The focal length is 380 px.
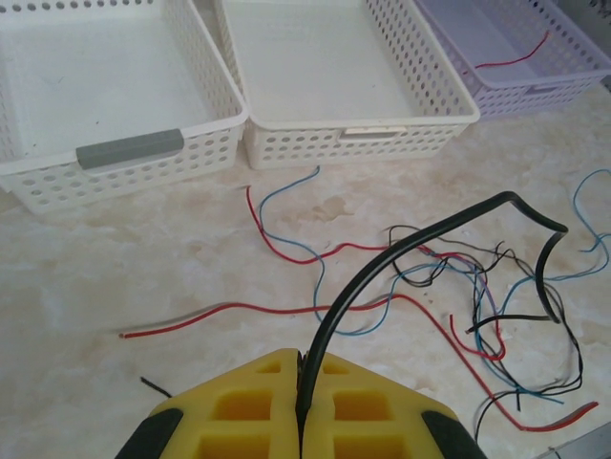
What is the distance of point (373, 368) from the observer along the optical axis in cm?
33.1

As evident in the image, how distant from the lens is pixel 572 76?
0.485 meters

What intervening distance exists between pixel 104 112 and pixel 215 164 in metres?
0.140

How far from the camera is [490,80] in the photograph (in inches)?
22.90

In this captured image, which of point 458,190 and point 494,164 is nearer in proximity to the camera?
point 458,190

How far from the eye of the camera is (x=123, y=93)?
41.8 centimetres

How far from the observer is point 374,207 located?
417mm

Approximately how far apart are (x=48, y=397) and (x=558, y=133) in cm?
69.2

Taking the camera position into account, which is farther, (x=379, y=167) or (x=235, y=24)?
(x=235, y=24)

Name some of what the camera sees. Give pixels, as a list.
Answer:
- black cable [382,263]

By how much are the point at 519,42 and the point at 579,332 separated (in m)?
0.494

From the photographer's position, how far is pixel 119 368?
0.290 meters

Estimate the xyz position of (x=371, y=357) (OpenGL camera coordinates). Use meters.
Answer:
(0.065, -0.111, -0.335)

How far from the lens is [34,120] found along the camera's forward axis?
379mm

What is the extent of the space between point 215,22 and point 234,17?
0.091 feet

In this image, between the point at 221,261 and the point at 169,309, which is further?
the point at 221,261

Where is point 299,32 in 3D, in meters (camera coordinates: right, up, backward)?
(0.000, 0.288, -0.537)

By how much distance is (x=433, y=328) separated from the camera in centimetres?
36.1
